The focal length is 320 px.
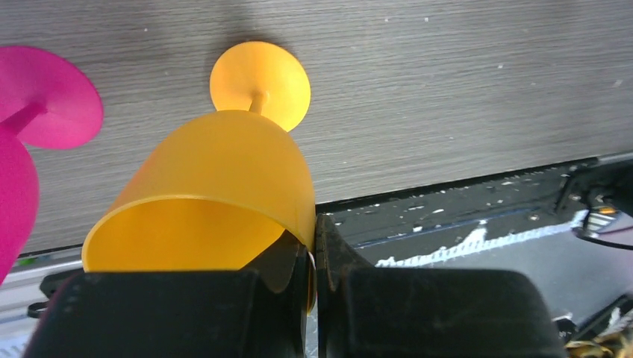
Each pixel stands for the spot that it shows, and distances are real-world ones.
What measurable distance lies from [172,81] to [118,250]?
16.0cm

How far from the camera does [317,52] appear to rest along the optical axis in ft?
0.82

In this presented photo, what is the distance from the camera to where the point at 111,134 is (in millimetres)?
250

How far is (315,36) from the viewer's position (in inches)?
9.62

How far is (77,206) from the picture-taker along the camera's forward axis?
0.912 ft

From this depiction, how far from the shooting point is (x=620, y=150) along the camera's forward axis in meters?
0.41

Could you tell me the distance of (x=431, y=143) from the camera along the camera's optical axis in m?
0.33

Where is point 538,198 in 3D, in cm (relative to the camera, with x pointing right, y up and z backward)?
(29.5, -2.5, -42.5)

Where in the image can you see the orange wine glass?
[216,171]

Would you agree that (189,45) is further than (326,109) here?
No

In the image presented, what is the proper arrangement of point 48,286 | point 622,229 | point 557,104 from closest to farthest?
point 48,286
point 557,104
point 622,229

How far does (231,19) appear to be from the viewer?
0.22 meters

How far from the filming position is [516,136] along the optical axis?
0.35 m

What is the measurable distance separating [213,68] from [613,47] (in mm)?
380

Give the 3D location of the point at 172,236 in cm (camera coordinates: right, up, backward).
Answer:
(-6.4, -2.5, -14.3)

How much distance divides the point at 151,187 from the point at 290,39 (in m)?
0.18

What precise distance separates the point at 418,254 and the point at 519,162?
0.548 ft

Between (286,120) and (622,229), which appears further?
(622,229)
